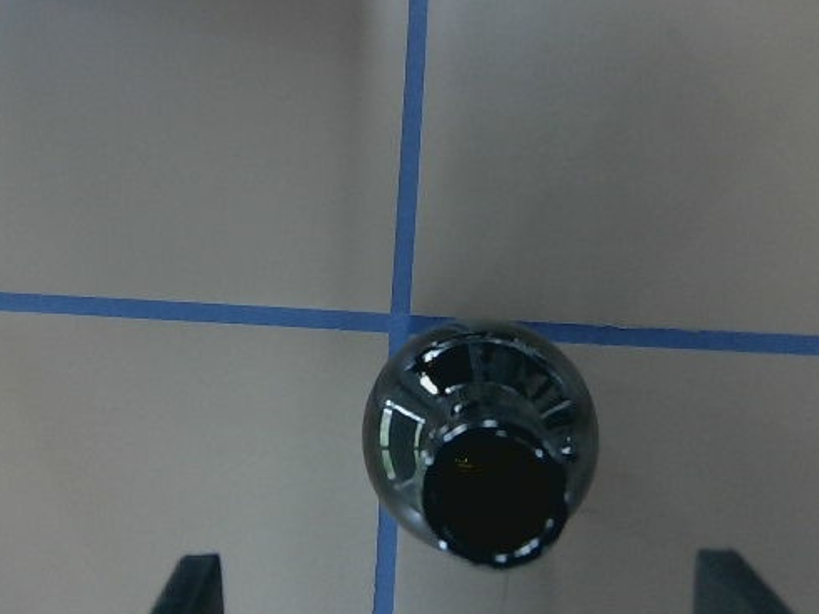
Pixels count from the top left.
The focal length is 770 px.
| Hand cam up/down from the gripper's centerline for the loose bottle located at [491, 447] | up |
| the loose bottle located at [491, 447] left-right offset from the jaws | right by 5 mm |
